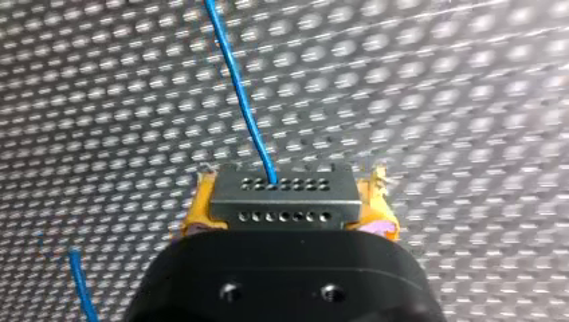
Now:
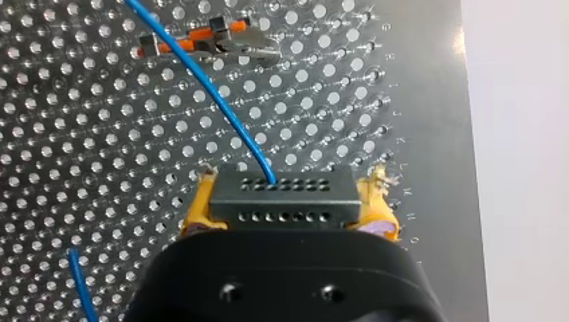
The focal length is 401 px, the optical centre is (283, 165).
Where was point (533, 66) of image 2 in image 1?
out of view
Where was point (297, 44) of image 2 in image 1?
out of view
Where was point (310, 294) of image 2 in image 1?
on the gripper
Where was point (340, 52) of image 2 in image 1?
out of view
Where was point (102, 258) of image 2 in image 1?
hidden
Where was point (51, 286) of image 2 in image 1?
hidden
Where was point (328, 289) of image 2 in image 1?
on the gripper
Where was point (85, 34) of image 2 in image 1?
out of view
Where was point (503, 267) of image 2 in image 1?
out of view
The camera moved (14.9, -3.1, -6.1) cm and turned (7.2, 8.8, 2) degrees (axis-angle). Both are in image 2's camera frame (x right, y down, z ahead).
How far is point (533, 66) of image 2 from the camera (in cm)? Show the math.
Same point in image 1: out of view, so can't triangulate
Depth ≈ 29.2 cm
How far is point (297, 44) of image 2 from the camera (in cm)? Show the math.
Same point in image 1: out of view, so can't triangulate
Depth ≈ 29.1 cm
